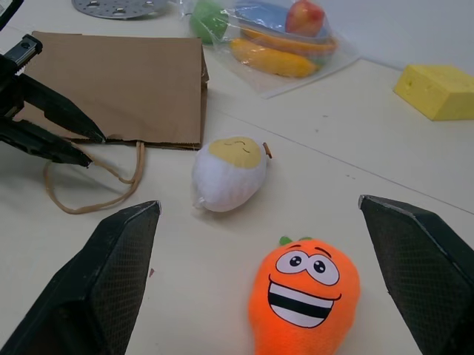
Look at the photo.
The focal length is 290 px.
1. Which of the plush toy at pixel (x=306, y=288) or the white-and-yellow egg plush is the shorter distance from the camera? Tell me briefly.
The plush toy, I think.
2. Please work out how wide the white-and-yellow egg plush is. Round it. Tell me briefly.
Approximately 6cm.
